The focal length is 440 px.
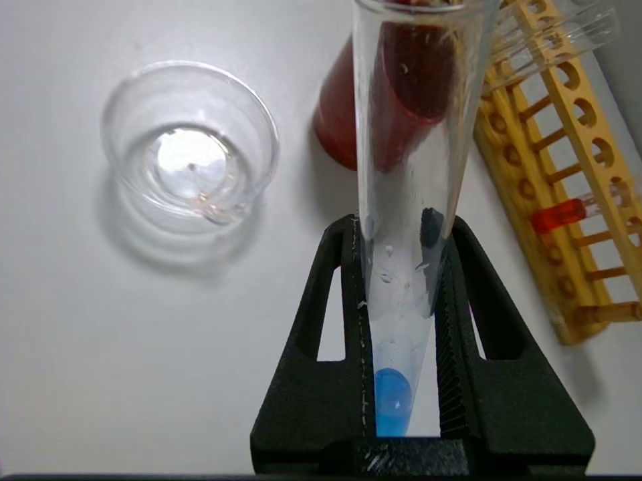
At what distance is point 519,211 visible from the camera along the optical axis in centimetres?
34.0

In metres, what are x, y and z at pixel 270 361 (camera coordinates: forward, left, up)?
(0.261, 0.029, -0.072)

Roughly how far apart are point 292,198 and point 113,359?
13.8 cm

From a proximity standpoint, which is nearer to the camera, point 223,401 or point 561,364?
point 223,401

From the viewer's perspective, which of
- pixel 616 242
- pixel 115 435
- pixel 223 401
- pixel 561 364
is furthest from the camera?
pixel 561 364

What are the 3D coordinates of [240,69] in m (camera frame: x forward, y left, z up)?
(0.302, 0.054, 0.116)

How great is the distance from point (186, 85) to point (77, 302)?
5.69 inches

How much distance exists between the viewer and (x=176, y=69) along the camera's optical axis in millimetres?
284

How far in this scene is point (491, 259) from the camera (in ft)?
1.09

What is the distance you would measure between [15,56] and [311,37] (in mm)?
184

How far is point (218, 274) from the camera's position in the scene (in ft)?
0.86

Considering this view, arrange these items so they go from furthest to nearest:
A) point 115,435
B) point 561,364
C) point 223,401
point 561,364
point 223,401
point 115,435

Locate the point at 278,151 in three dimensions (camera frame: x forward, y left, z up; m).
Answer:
(0.292, 0.027, 0.058)

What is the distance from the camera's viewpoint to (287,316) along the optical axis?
27.1 cm

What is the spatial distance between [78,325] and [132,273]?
36mm

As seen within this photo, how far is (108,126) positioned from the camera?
258 mm

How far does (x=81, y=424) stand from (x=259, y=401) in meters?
0.09

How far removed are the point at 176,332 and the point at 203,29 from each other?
0.20m

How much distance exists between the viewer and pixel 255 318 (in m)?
0.26

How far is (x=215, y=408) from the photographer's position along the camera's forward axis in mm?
244

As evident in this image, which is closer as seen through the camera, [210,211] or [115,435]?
[115,435]

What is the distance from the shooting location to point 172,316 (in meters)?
0.25

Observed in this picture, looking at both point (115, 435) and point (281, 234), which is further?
point (281, 234)
